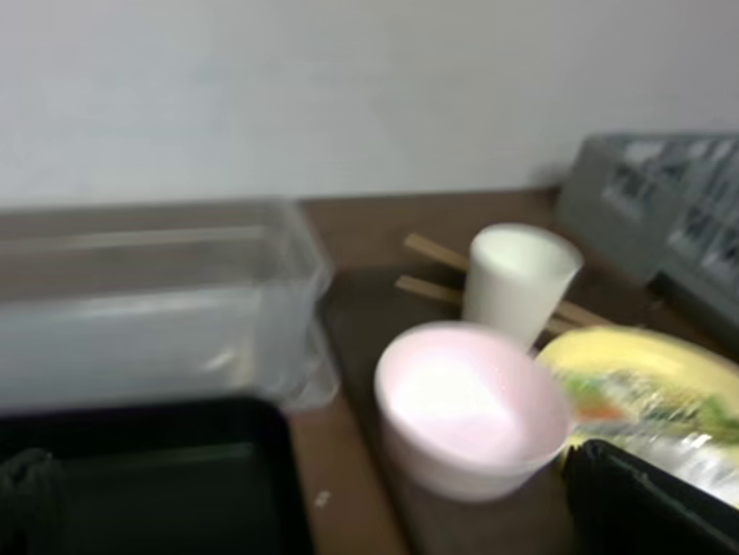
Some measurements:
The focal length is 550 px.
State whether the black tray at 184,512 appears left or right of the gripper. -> Left.
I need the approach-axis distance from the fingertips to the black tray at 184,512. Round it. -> Approx. 14 centimetres.
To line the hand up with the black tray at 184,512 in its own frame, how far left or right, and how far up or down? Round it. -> 7 centimetres left, 18 centimetres down.
